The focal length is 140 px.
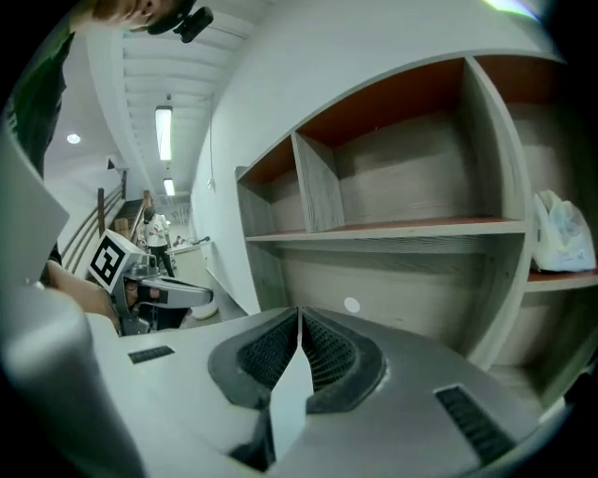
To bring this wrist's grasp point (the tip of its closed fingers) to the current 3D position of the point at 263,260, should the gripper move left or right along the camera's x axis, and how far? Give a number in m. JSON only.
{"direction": "left", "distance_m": 0.135}

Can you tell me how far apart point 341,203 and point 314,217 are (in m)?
0.12

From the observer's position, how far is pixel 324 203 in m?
0.29

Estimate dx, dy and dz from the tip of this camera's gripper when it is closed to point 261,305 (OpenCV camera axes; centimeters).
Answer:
(-14.8, 21.4, 40.8)

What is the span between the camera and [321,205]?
0.28 meters

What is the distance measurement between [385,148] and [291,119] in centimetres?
33.9

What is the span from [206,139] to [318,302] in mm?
2185

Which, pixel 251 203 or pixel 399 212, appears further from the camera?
pixel 251 203

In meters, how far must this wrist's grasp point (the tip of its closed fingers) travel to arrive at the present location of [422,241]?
0.27

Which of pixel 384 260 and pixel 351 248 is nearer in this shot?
pixel 384 260

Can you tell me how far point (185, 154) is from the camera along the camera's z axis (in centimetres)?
190.1

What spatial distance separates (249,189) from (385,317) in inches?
23.45

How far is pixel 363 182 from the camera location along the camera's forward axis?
295 mm

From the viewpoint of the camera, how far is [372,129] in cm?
23.9

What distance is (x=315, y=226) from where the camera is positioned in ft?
0.86

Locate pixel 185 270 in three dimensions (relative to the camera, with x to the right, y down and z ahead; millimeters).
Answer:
(-1142, 320, 1156)

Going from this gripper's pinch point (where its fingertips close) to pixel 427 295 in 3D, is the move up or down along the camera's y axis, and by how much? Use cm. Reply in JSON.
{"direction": "down", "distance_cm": 6.9}

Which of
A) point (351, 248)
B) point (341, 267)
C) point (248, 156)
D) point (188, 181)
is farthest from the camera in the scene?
point (188, 181)

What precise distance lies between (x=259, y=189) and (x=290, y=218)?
0.18 m

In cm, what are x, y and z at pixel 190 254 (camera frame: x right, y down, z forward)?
(-108.1, 16.0, 117.3)

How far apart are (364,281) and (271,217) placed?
0.41m

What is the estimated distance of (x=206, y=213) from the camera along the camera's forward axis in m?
1.70

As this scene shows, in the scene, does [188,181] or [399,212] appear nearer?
[399,212]

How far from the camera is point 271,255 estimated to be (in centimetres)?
55.6

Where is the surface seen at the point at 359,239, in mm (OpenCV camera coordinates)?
(135, 3, 311)

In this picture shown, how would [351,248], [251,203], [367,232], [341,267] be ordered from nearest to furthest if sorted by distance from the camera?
[367,232] < [351,248] < [341,267] < [251,203]

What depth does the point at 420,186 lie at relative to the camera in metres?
0.21
